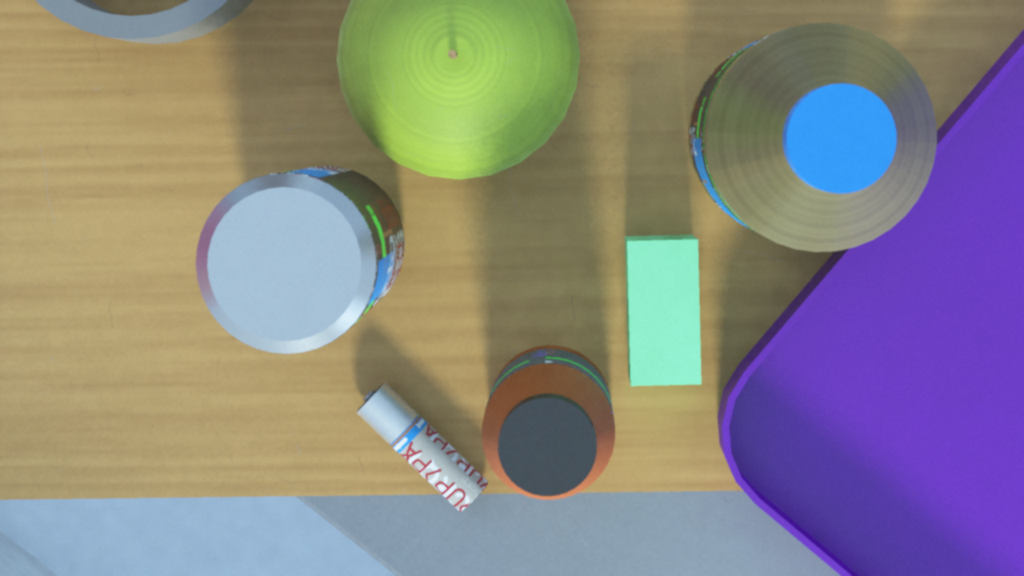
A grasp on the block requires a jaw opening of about 2.4 cm.
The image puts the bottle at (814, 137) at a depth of 67.6 cm.
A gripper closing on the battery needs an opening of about 1.4 cm.
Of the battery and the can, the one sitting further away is the battery.
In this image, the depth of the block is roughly 81.8 cm.
